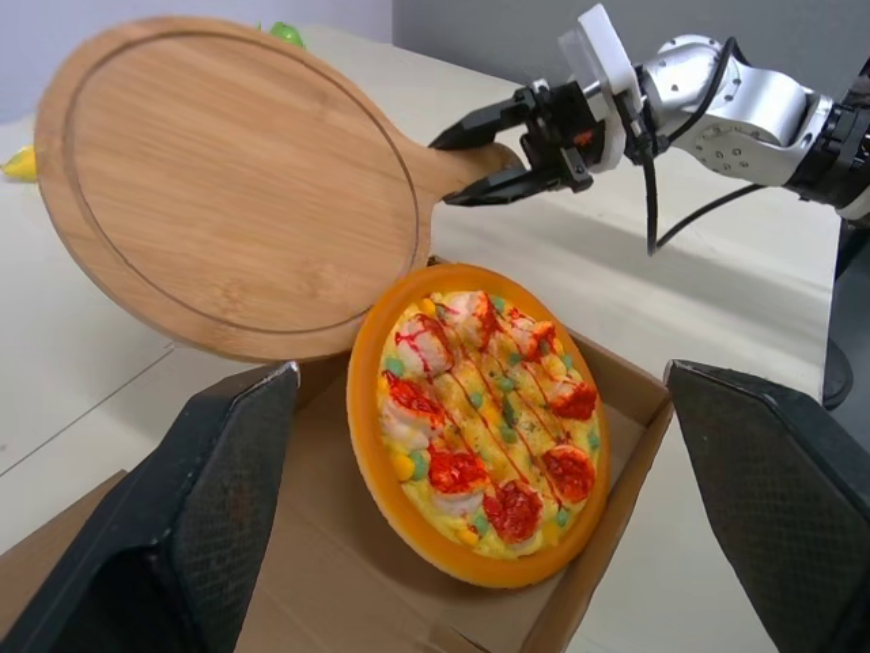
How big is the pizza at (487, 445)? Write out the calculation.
Physical span ≈ 15.9 cm
Endpoints: (404, 279), (552, 575)
Span in pixels = sqrt((552 - 404)^2 + (575 - 279)^2) = 331 px
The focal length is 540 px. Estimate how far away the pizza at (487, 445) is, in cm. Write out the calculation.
Depth = focal length * physical span / span in pixels = 540 * 15.9 / 331 = 25.9 cm
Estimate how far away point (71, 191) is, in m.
0.208
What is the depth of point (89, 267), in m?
0.200
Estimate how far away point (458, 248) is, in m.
0.454
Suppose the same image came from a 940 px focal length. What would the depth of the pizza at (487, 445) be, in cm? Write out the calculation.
Depth = focal length * physical span / span in pixels = 940 * 15.9 / 331 = 45.2 cm
